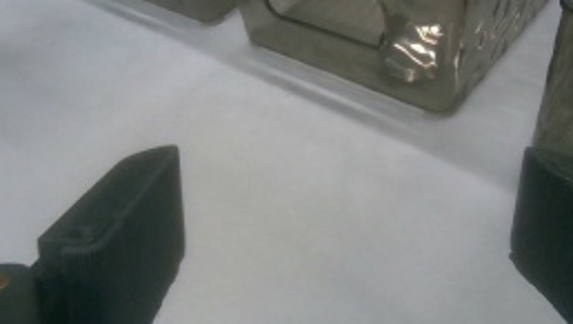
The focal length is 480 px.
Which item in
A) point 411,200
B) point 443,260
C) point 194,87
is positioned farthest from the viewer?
point 194,87

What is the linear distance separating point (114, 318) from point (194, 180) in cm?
18.2

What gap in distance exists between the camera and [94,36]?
14.37 inches

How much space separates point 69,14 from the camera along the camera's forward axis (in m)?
0.395

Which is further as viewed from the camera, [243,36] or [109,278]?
[243,36]

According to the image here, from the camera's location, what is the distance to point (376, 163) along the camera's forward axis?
234mm

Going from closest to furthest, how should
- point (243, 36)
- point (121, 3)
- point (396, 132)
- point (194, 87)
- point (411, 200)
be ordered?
point (411, 200) → point (396, 132) → point (194, 87) → point (243, 36) → point (121, 3)

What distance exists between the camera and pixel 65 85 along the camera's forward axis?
328 mm

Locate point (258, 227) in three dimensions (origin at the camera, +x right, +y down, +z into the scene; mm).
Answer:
(-12, 30, 222)

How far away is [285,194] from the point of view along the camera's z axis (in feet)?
0.762

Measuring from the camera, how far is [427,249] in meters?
0.199

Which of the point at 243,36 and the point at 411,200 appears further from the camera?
the point at 243,36

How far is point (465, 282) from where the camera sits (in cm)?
18.7

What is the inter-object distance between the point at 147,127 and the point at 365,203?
138 millimetres

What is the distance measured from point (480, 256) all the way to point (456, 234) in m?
0.013

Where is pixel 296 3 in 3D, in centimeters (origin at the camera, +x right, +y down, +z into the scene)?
(0.7, -11.1, 33.3)

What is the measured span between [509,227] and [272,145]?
12.1 cm

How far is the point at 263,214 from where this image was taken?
0.227 meters

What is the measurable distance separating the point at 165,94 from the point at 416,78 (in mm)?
155

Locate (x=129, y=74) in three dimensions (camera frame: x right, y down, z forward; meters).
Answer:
(-0.104, -0.059, 0.322)

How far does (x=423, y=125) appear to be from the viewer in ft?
0.799

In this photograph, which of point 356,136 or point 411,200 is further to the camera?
point 356,136

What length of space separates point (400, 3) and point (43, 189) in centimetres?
20.8
